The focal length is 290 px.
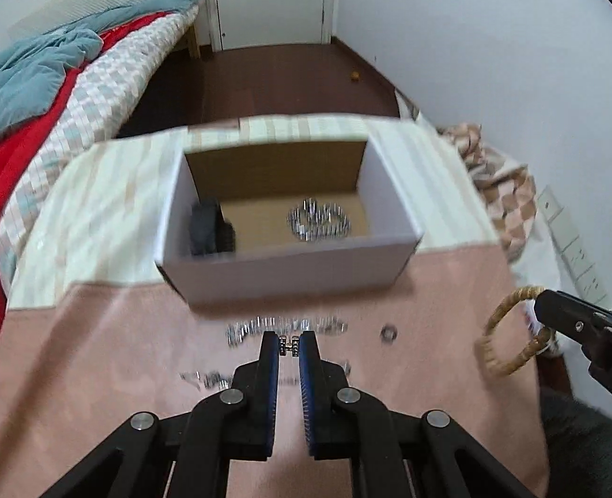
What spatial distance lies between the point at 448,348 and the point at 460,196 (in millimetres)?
196

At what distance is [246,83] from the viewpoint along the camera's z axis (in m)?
1.416

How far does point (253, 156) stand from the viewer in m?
0.255

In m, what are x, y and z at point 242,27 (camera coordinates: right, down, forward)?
(-0.450, -1.703, 1.703)

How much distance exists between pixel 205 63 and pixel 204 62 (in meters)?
0.036

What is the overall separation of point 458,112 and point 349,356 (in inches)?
43.71

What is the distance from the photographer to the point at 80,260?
0.236m

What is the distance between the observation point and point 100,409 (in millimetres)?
165

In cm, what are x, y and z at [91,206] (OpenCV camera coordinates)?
(-25.9, -5.5, 27.9)

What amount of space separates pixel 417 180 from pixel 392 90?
53.06 inches

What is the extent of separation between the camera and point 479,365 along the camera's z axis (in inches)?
8.27

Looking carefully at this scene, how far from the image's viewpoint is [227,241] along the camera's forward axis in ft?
0.815

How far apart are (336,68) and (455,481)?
6.535ft

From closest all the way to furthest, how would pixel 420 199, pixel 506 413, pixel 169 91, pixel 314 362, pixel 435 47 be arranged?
1. pixel 314 362
2. pixel 506 413
3. pixel 420 199
4. pixel 435 47
5. pixel 169 91

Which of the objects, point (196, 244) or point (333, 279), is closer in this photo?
point (196, 244)

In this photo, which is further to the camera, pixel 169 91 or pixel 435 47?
pixel 169 91

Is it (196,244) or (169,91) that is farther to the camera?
(169,91)

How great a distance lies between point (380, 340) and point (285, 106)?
4.262 feet

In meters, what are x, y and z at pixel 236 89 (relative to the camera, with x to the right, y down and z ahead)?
(-0.363, -0.871, 1.374)

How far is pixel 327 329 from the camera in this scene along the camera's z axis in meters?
0.225

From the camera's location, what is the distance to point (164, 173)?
311 mm

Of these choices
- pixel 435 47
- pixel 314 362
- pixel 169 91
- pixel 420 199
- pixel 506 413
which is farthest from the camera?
pixel 169 91

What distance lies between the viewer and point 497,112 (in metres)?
0.736
